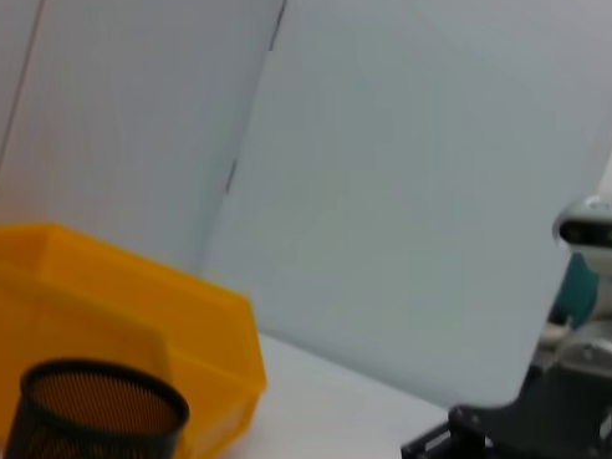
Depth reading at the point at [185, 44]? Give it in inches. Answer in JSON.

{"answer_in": 28.4}

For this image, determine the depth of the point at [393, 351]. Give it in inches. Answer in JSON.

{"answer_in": 34.7}

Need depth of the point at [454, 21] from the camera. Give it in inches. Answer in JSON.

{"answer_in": 33.1}

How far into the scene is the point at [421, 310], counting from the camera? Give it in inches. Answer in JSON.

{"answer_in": 34.2}

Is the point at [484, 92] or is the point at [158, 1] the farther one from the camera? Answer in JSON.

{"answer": "point at [484, 92]"}

